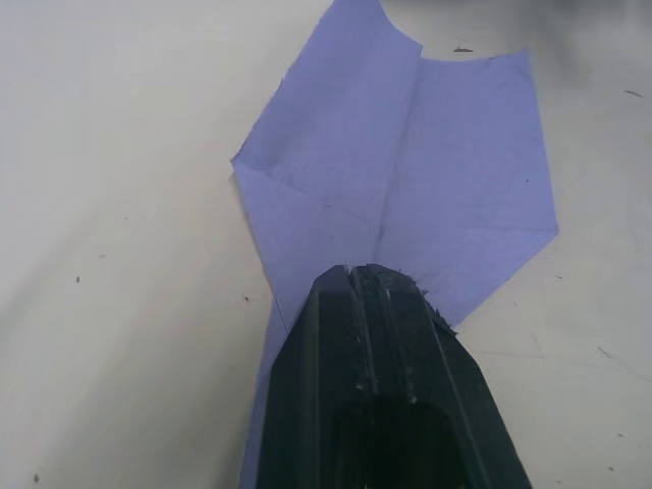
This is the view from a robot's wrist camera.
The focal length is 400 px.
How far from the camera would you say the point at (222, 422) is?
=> 88 mm
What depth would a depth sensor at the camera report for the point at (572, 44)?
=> 155 mm
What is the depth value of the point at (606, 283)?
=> 107 mm
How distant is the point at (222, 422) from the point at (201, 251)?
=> 44 mm
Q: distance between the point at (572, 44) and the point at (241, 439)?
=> 180 mm
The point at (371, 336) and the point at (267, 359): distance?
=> 40 mm
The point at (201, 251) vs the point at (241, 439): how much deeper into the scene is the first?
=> 22 mm
